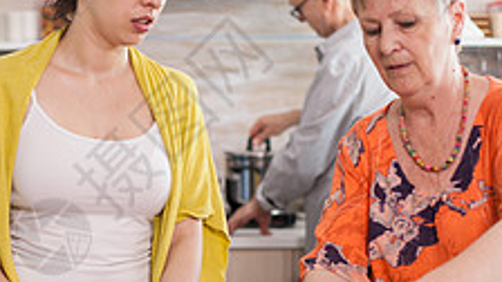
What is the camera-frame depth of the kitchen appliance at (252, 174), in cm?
412.5
